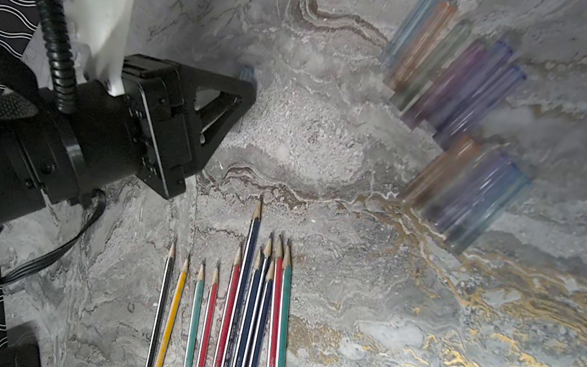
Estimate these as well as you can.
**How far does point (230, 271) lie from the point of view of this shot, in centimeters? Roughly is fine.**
29

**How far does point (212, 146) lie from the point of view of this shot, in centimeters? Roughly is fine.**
26

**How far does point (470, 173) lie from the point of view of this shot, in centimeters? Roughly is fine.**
19

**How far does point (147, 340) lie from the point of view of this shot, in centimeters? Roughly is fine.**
35

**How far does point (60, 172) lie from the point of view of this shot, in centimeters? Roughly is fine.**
20

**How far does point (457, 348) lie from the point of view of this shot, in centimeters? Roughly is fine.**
19

